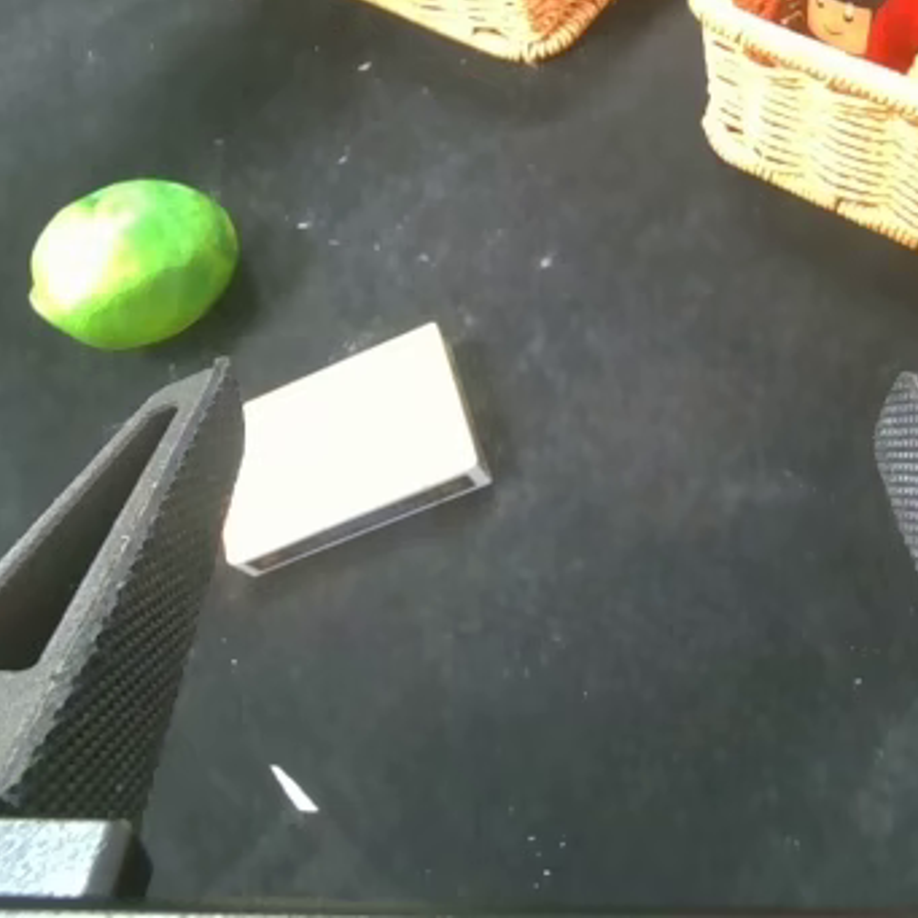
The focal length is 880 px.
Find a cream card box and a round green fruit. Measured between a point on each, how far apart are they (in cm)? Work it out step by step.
Cream card box: pixel (354, 448), depth ≈ 31.2 cm
Round green fruit: pixel (133, 262), depth ≈ 33.7 cm
Offset in the image plane ≈ 11.5 cm
Depth offset = 33.7 - 31.2 = 2.5 cm
Distance = √(offset in the image plane² + depth offset²) = √(11.5² + 2.5²) = 11.8 cm
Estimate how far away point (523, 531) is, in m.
0.298
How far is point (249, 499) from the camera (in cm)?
31.7
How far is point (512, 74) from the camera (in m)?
0.389
